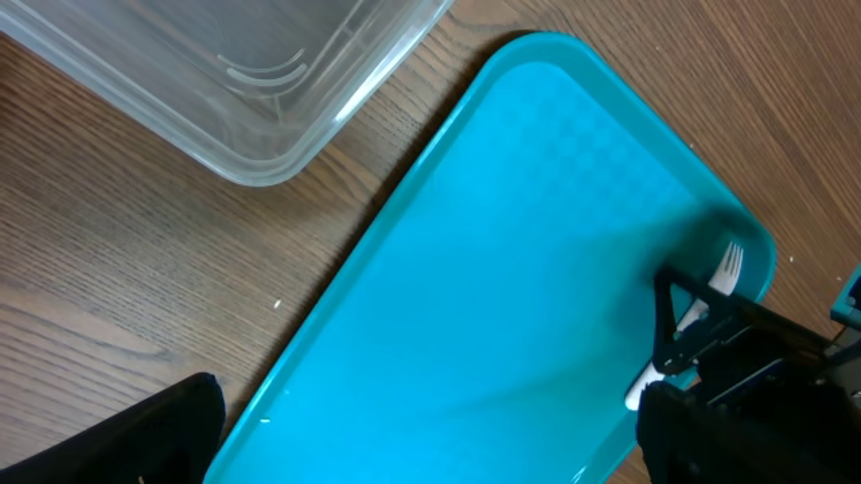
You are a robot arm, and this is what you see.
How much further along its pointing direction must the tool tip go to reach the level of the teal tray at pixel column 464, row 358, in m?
0.179 m.

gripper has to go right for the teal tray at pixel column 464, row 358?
Yep.

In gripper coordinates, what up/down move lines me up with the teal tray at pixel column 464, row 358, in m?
Down 0.143 m.

